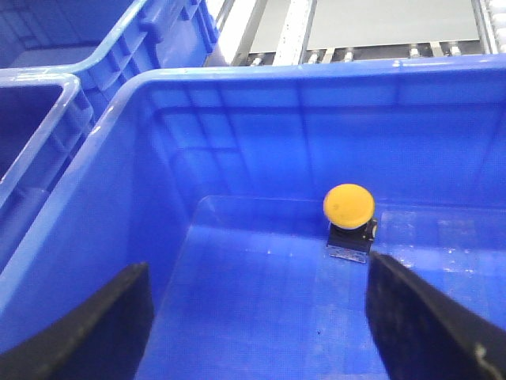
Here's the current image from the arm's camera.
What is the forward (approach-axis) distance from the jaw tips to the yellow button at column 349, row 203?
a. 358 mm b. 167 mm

b.

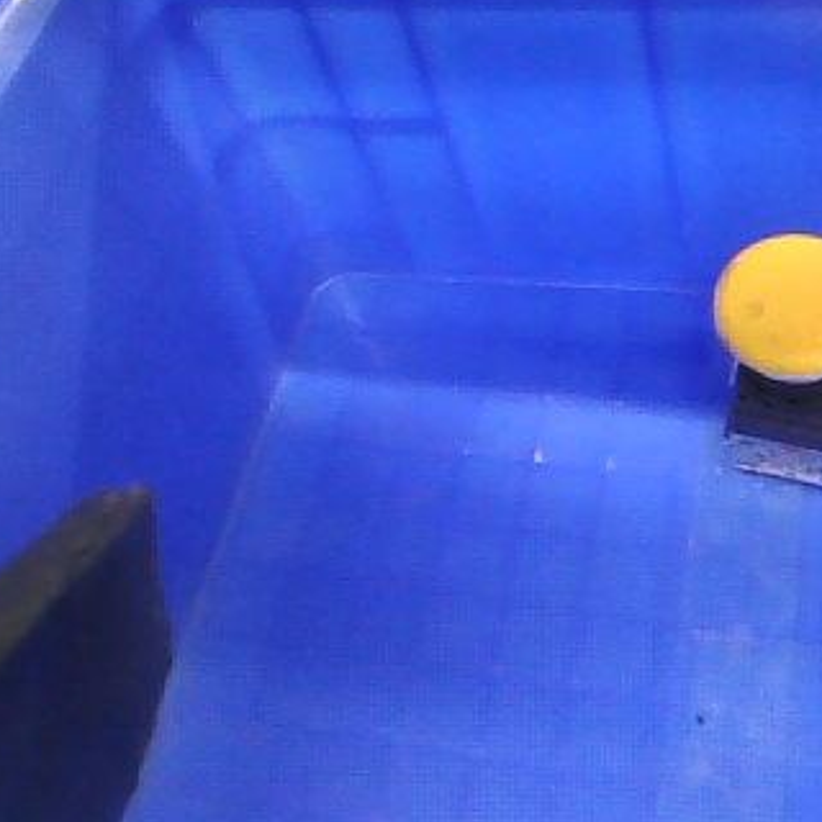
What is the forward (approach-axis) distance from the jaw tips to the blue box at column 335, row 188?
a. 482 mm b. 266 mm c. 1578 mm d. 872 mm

b.

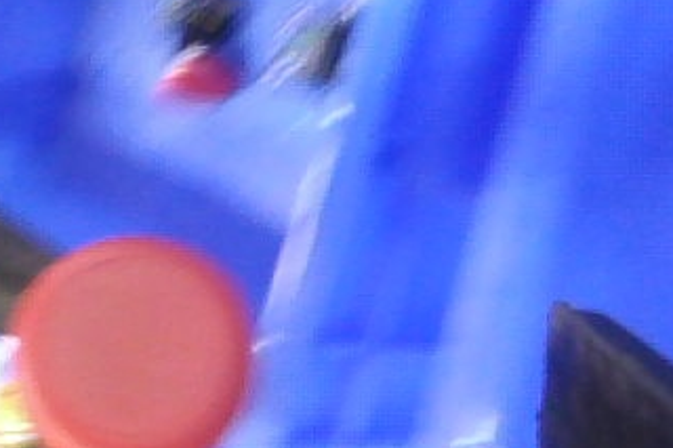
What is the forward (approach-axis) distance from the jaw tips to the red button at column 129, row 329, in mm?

28 mm

